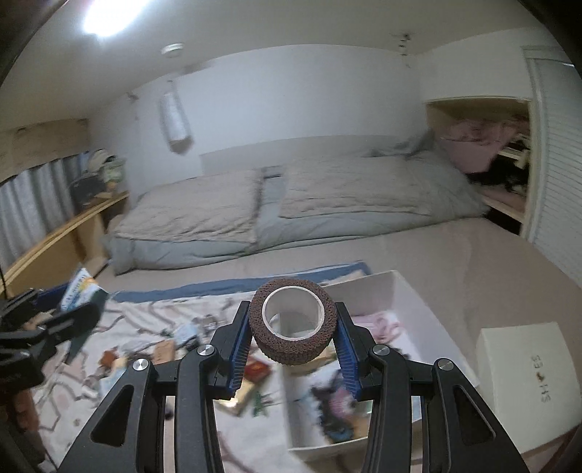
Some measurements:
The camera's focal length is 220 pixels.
Q1. Estimate the true distance between point (389, 292) and point (407, 107). Report lengths in centimeters.
A1. About 123.0 centimeters.

Q2. What's the camera-distance offset of point (389, 292) beyond point (264, 375)? Report lengths in centimeters.
A2. About 8.5 centimeters.

Q3. So how far away from us is point (254, 219) in this picture? Report lengths in centimeters.
A3. About 91.3 centimeters.

